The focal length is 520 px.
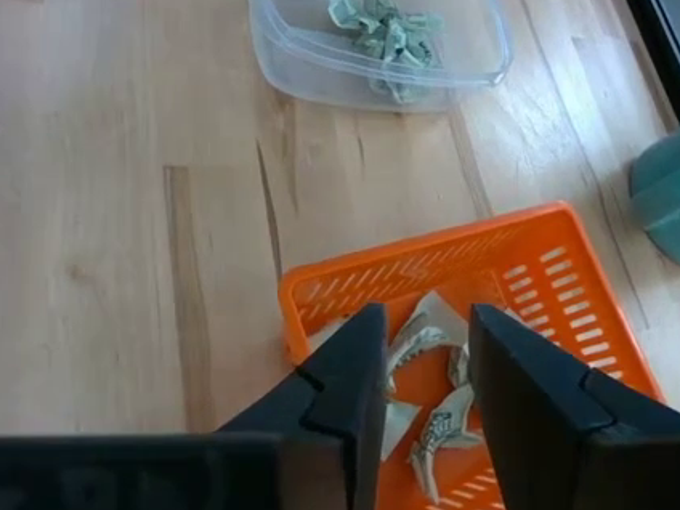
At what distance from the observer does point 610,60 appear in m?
0.403

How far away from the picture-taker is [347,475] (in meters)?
0.054

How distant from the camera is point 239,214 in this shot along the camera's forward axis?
24.3cm

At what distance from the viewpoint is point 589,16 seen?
413mm

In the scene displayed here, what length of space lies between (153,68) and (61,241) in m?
0.094

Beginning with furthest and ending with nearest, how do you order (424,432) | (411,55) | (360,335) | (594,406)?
(411,55)
(424,432)
(360,335)
(594,406)

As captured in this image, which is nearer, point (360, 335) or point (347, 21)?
point (360, 335)

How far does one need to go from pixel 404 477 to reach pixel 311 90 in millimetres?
193

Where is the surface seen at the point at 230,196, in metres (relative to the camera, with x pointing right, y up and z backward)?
(-0.049, 0.027, -0.244)

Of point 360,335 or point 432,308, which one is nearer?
point 360,335

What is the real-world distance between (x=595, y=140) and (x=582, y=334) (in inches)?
7.08

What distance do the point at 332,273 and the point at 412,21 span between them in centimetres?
19.2

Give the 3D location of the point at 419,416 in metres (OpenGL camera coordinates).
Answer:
(0.036, -0.072, -0.234)

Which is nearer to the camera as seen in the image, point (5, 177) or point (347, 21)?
point (5, 177)

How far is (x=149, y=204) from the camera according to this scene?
22.9 cm

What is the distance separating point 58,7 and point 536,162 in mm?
272

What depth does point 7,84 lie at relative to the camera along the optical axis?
22.6 cm

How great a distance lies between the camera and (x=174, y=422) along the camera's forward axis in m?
0.204

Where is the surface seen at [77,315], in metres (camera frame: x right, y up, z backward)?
(-0.097, -0.022, -0.206)

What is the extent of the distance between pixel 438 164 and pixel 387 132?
3.5cm

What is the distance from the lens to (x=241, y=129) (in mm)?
258

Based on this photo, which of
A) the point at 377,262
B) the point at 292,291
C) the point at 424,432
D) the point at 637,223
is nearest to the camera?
the point at 292,291

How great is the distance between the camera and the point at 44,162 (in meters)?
0.220
